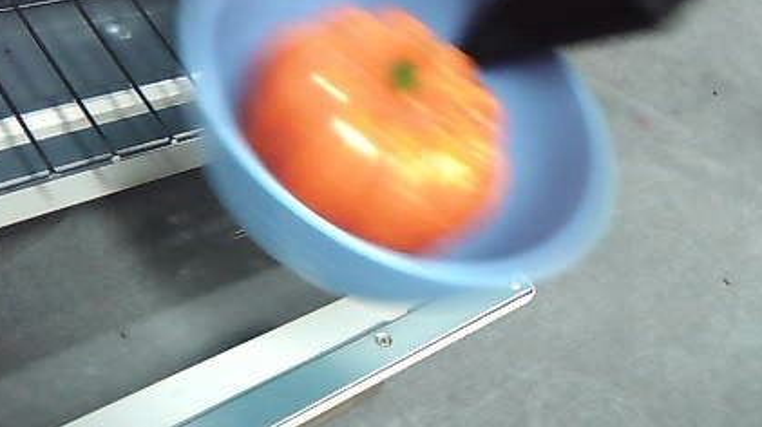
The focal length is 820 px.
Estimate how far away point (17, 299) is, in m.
0.349
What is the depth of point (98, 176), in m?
0.346
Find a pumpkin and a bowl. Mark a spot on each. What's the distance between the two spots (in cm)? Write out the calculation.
Pumpkin: pixel (377, 122), depth ≈ 24.7 cm
Bowl: pixel (567, 221), depth ≈ 27.1 cm
Difference across the image ≈ 6.7 cm
Depth difference = 27.1 - 24.7 = 2.4 cm
Total distance = √(difference across the image² + depth difference²) = √(6.7² + 2.4²) = 7.1 cm
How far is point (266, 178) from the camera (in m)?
0.225
